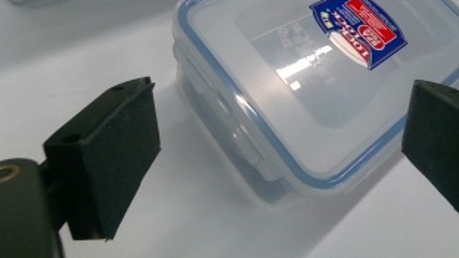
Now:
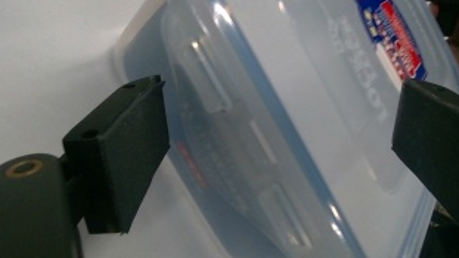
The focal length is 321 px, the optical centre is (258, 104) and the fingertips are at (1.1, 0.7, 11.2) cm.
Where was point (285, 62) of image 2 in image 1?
[243, 60]
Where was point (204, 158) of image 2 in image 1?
[211, 118]
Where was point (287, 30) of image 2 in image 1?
[246, 41]
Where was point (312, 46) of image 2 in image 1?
[263, 47]
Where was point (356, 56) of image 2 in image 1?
[304, 45]
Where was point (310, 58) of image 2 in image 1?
[261, 54]
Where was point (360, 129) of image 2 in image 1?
[306, 93]
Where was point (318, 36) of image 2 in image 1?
[269, 40]
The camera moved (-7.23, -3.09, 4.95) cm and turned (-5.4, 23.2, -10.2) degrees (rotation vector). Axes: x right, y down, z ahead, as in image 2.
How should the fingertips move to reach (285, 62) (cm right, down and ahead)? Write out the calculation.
In image 1: (243, 60)
Lens distortion: small
With the camera's turn undone = (243, 60) rotated by (5.4, -23.2, 10.2) degrees = (114, 7)
Parallax in x = 114 − 285 = -171 px
Pixels from centre = 114 − 258 = -144 px
Depth = (focal length × move right − pixels from centre × move ahead) / parallax = (321 × (-7.23) − (-144) × 4.95) / (-171) = (-2320.83 − (-712.8)) / (-171) = -1608.03 / (-171) = 9.4 cm
Right of the camera = (x − centre x) × depth / focal length = (285 − 258) × 9.4 / 321 = 0.8 cm
Down from the camera = (y − centre y) × depth / focal length = (62 − 104) × 9.4 / 321 = -1.2 cm
Offset = (right, down, depth) − fingertips = (0.8, -1.2, 9.4) − (1.1, 0.7, 11.2) = (-0.3, -1.9, -1.8) cm
Is that point where the fingertips would close? no
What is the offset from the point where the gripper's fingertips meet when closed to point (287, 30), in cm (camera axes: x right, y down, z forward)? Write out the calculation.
In image 1: (246, 41)
Lens distortion: small
With the camera's turn undone = (246, 41) rotated by (5.4, -23.2, 10.2) degrees = (121, -13)
Parallax in x = 121 − 287 = -166 px
Pixels from centre = 121 − 258 = -137 px
Depth = (focal length × move right − pixels from centre × move ahead) / parallax = (321 × (-7.23) − (-137) × 4.95) / (-166) = (-2320.83 − (-678.15)) / (-166) = -1642.68 / (-166) = 9.9 cm
Right of the camera = (x − centre x) × depth / focal length = (287 − 258) × 9.9 / 321 = 0.9 cm
Down from the camera = (y − centre y) × depth / focal length = (30 − 104) × 9.9 / 321 = -2.3 cm
Offset = (right, down, depth) − fingertips = (0.9, -2.3, 9.9) − (1.1, 0.7, 11.2) = (-0.2, -3.0, -1.3) cm
Is that point where the fingertips would close? no
